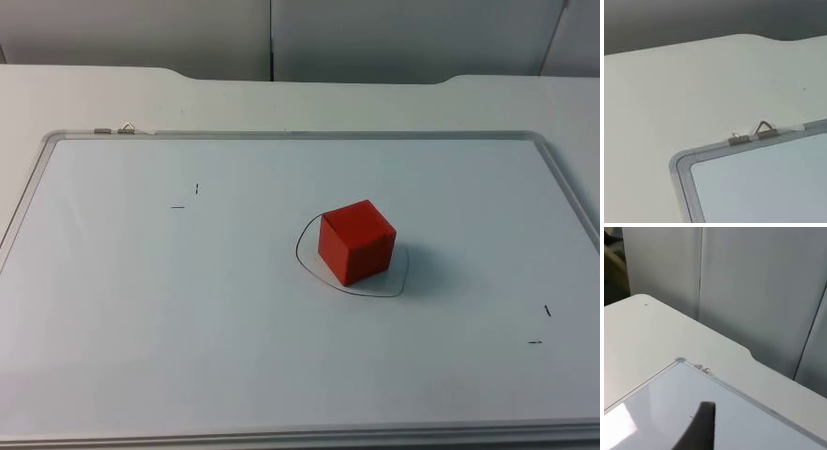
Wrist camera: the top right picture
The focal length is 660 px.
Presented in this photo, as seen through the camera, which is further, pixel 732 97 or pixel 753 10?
pixel 753 10

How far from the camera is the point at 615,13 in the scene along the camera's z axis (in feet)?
2.480

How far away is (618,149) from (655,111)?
0.058 metres

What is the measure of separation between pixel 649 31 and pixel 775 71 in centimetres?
17.0

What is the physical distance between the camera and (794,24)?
2.608 ft

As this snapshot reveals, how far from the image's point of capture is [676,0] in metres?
0.754

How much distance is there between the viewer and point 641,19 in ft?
2.511

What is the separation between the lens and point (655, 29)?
0.776 m

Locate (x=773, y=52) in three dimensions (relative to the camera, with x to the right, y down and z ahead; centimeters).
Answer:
(6.2, -6.4, 70.9)

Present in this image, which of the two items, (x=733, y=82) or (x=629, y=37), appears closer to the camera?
(x=733, y=82)

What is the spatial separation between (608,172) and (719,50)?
19.9cm

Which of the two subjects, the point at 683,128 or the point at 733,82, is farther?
the point at 733,82

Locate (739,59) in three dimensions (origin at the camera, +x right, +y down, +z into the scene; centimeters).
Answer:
(2.5, -5.5, 70.4)

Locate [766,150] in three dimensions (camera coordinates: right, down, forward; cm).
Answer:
(4.5, 3.5, 59.1)

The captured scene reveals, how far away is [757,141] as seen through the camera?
0.600 m

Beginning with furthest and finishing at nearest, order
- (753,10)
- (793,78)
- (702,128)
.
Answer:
(753,10) → (793,78) → (702,128)

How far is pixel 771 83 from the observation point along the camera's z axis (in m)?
0.670

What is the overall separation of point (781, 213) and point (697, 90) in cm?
18.8

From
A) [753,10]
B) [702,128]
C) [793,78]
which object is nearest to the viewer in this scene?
[702,128]

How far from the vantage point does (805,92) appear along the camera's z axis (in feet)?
2.150

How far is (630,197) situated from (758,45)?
0.241m

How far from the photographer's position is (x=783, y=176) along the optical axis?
1.852 ft

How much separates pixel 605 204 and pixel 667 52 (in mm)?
215
